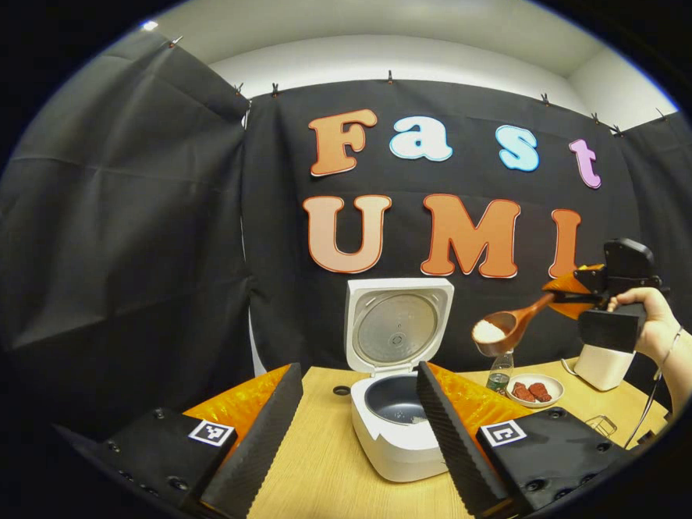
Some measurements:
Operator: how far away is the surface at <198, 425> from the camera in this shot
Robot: 0.060m
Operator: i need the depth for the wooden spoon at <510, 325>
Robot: 0.299m
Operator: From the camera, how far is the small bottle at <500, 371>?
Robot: 0.471m
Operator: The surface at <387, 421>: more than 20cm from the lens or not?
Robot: yep
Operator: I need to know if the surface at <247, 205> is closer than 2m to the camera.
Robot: yep
